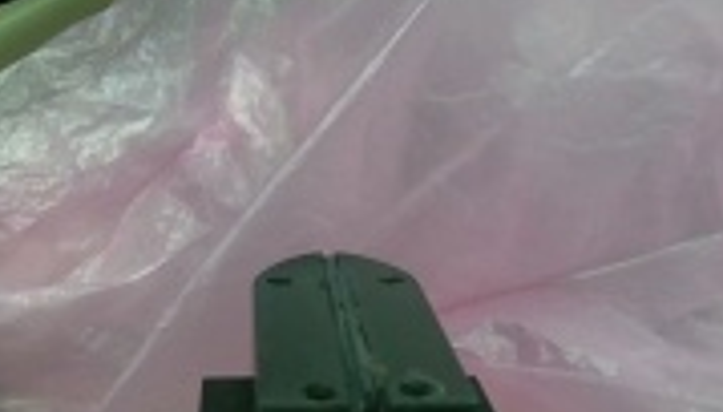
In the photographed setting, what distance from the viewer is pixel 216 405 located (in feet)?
0.285

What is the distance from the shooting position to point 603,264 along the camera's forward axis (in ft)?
0.494

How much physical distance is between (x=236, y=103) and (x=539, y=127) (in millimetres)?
57

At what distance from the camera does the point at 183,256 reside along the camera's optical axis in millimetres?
159

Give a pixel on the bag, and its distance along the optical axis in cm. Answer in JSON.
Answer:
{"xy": [652, 82], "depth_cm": 14.7}

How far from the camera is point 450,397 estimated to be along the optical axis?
3.04 inches

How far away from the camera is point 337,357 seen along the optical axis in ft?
0.281

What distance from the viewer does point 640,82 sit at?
5.81 inches

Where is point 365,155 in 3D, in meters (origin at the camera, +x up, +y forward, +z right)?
(0.009, 0.154, 0.000)

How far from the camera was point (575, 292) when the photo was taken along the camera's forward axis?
0.484 feet

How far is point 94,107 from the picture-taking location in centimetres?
16.8

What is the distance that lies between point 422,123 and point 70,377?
8.0cm

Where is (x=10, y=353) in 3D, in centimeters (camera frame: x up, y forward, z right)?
(-2.8, 15.7, -6.6)

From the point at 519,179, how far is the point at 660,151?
0.022 metres
